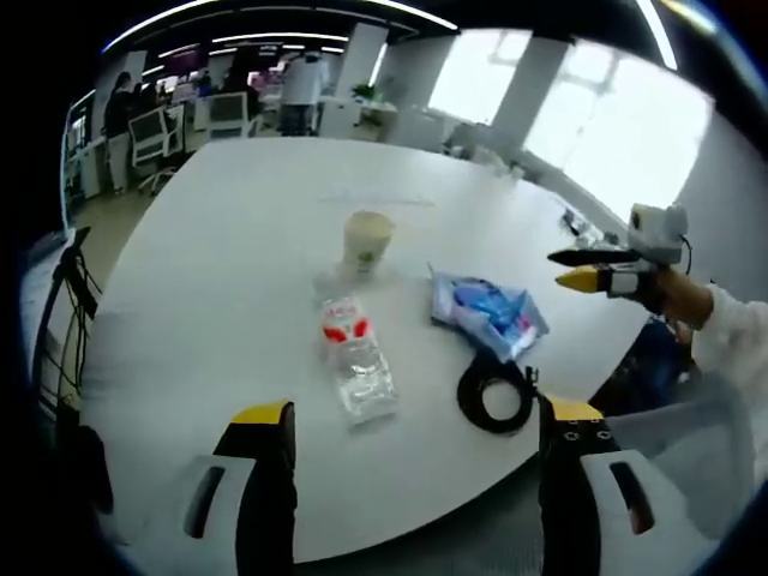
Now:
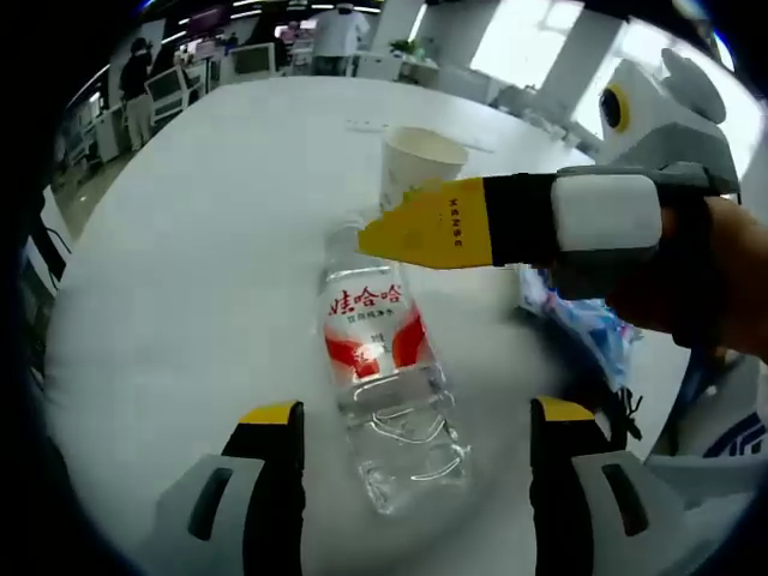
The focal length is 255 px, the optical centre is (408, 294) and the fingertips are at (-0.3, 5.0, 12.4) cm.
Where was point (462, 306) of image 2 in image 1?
[397, 319]
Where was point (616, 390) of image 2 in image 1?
[505, 364]
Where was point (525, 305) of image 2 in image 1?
[437, 317]
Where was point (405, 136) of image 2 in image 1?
[355, 220]
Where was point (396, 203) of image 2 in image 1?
[354, 263]
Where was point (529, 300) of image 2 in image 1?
[440, 314]
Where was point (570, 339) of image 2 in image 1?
[470, 335]
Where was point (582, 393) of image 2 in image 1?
[482, 367]
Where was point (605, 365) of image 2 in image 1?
[496, 349]
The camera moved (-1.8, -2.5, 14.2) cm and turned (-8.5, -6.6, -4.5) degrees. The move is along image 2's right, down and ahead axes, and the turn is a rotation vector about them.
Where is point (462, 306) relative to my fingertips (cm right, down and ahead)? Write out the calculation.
In image 1: (397, 319)
Lens distortion: small
Corrected for the turn = (397, 319) rotated by (8.5, 6.6, 4.5) degrees = (426, 281)
Shift in x = 426 - 462 = -36 px
Pixels from centre = 426 - 408 = 18 px
Depth = (focal length * move right - pixels from centre * move ahead) / shift = (255 * (-1.8) - 18 * 14.2) / (-36) = (-459 - 255.6) / (-36) = -714.6 / (-36) = 19.9 cm
Right of the camera = (x - centre x) * depth / focal length = (462 - 408) * 19.9 / 255 = 4.2 cm
Down from the camera = (y - centre y) * depth / focal length = (306 - 294) * 19.9 / 255 = 0.9 cm
Offset = (right, down, depth) - fingertips = (4.2, 0.9, 19.9) - (-0.3, 5.0, 12.4) = (4.5, -4.1, 7.5) cm
Between the fingers? no
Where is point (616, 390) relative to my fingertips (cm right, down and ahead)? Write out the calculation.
In image 1: (505, 364)
Lens distortion: too large to triangulate
Depth by eye ~ 14.1 cm
Right of the camera ~ 16.5 cm
Down from the camera ~ 7.6 cm
Offset = (right, down, depth) - fingertips = (16.5, 7.6, 14.1) - (-0.3, 5.0, 12.4) = (16.8, 2.6, 1.7) cm
Between the fingers? no
